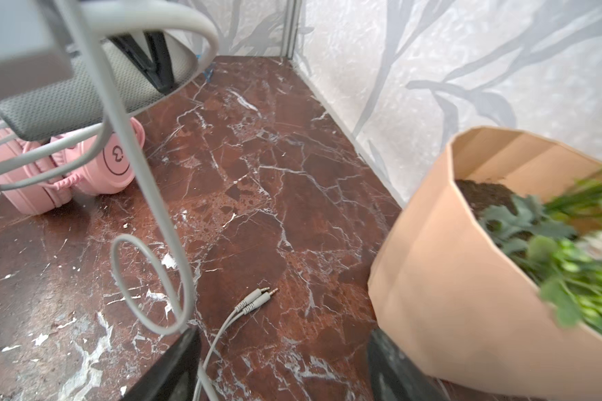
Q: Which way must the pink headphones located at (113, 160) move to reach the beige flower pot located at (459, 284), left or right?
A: Right.
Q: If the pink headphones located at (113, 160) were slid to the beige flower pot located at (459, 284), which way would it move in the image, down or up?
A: Down.
